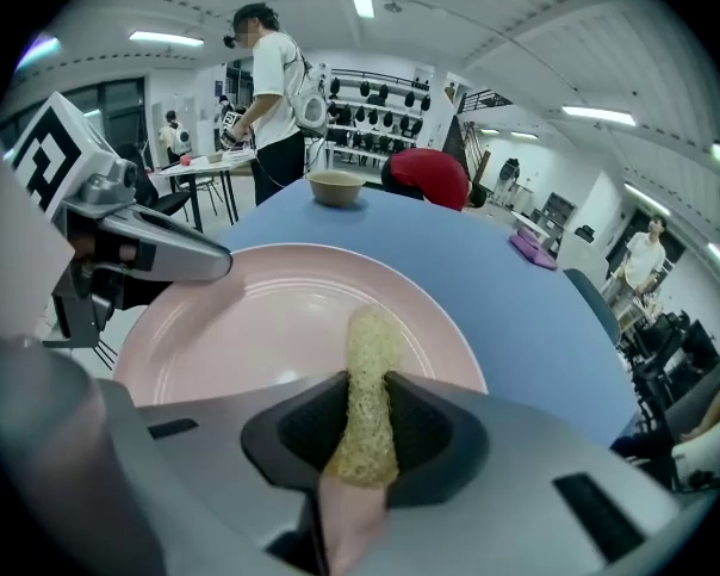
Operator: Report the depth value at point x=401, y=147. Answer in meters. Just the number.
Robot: 2.687
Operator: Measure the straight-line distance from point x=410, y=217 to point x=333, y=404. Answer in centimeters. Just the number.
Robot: 35.2
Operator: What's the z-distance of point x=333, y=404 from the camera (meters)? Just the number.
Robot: 0.084
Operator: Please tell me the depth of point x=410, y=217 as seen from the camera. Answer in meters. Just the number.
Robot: 0.345
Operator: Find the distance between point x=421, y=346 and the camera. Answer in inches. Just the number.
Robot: 5.2
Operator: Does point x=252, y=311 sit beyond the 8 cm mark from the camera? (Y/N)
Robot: Y
